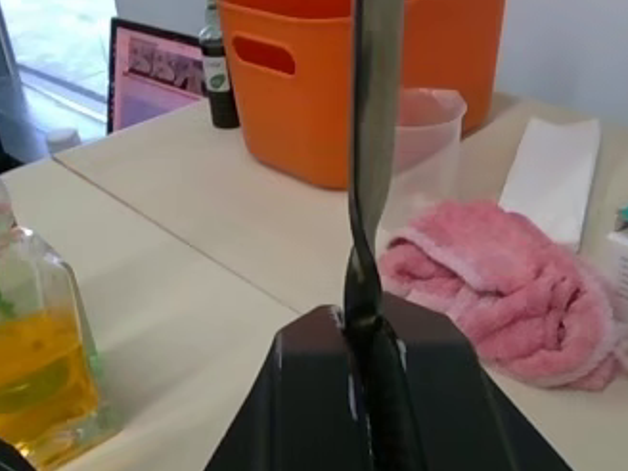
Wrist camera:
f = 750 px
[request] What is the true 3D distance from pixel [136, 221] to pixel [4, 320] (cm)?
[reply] 27.0
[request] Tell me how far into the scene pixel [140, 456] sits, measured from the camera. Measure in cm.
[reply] 39.1
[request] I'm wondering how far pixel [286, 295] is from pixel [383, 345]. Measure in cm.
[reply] 43.2
